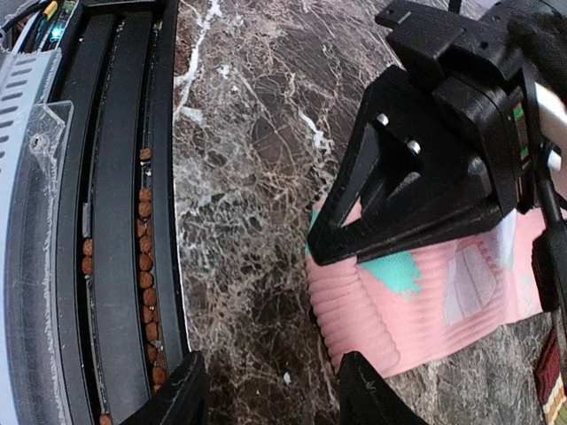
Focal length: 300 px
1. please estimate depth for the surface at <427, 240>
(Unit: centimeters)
Looks like 11 centimeters.
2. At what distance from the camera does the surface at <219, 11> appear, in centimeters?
20 centimeters.
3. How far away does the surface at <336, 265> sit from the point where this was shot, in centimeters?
13 centimeters, roughly.
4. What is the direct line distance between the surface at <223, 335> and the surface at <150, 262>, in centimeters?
Around 5 centimeters, point to point.
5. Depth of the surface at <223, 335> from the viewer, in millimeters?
125 millimeters from the camera.
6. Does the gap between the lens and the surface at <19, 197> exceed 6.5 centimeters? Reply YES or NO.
YES
